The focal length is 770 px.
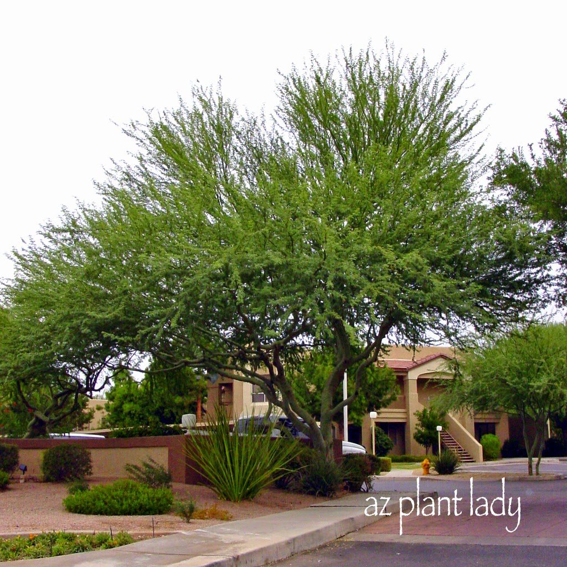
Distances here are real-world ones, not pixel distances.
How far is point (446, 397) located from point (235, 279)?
20296 mm

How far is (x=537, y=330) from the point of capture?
21.3 meters

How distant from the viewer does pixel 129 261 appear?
50.7ft

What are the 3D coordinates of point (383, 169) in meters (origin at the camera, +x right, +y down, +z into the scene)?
(2.03, -2.32, 15.54)

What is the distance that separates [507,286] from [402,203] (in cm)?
362

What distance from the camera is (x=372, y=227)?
1508 centimetres

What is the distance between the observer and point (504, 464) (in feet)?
148

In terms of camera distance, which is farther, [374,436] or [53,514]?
[374,436]

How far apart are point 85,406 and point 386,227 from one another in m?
24.2

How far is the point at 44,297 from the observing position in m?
16.5

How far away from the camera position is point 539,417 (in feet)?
98.4

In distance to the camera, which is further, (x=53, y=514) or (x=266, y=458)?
(x=266, y=458)

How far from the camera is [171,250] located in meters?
15.0

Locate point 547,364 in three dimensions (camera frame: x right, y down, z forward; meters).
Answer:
(9.65, 2.95, 28.03)

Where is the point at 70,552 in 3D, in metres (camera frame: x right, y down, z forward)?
(-2.75, 3.46, 9.87)

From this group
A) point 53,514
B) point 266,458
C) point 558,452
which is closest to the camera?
point 53,514

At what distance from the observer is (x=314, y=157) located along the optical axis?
17.3 meters

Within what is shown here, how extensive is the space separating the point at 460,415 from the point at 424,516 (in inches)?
1549

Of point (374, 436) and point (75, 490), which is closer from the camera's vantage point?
point (75, 490)

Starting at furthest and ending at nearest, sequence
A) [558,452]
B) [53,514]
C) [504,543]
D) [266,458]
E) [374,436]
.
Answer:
[558,452] → [374,436] → [266,458] → [53,514] → [504,543]

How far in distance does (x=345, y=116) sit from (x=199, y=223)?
487 cm

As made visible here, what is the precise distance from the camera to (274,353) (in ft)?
56.8

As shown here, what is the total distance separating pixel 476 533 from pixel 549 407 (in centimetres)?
1885
